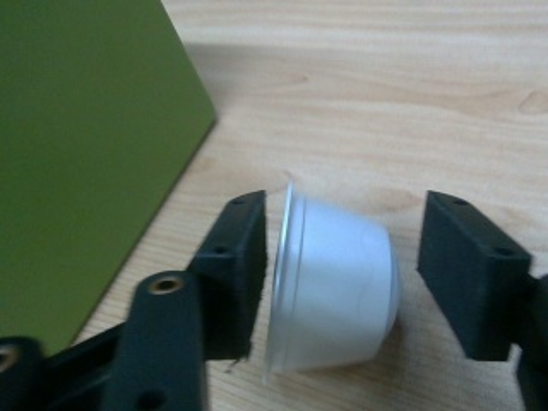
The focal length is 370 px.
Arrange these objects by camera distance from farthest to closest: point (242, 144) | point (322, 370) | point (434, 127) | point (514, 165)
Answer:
point (242, 144) → point (434, 127) → point (514, 165) → point (322, 370)

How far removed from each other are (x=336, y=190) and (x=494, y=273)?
8.6 centimetres

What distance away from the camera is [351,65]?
188mm

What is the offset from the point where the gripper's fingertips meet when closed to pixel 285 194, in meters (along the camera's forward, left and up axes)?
(0.042, 0.014, 0.011)

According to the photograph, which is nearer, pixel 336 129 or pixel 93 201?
pixel 93 201

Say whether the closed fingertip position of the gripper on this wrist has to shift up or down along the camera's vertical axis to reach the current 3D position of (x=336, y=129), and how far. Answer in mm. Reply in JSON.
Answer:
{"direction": "up", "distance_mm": 41}

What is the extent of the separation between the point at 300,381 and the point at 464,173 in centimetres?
9.5

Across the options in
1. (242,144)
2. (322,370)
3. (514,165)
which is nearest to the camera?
(322,370)

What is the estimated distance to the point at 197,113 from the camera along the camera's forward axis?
0.570 ft

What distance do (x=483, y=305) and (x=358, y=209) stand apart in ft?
0.248

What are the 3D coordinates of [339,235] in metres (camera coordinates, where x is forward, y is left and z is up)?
(0.084, -0.015, -0.007)

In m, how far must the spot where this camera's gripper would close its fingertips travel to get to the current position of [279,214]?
0.041

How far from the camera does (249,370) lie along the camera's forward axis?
118 millimetres

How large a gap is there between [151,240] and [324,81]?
11.2 centimetres

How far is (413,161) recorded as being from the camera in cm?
14.5

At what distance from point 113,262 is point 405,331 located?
0.108 m

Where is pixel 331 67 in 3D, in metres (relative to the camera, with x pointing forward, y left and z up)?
(0.192, -0.030, 0.072)

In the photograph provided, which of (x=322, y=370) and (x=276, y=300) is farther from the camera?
(x=322, y=370)

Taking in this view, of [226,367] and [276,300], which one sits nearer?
[276,300]

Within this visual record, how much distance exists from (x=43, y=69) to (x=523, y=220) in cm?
15.7

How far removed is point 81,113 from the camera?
0.124 m

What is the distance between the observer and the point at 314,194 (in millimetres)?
149

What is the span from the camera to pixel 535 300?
2.39 inches

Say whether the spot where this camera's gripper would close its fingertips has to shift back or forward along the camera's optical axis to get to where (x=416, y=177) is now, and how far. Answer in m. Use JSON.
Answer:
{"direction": "forward", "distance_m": 0.030}

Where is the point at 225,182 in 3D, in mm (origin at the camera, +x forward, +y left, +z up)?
(166, 21, 10)

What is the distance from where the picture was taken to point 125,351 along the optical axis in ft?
0.175

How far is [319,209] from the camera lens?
0.088m
